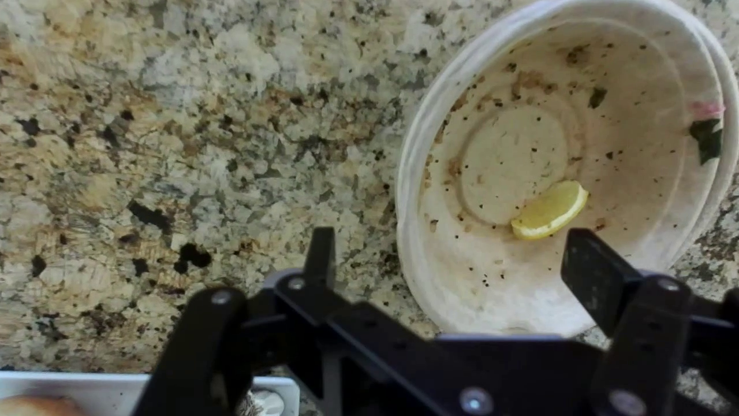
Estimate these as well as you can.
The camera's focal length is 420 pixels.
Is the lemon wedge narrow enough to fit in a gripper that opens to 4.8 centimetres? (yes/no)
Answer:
yes
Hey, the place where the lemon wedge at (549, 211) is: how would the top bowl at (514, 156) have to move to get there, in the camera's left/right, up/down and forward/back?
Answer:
2.7 centimetres to the right, 3.6 centimetres down, 0.9 centimetres forward
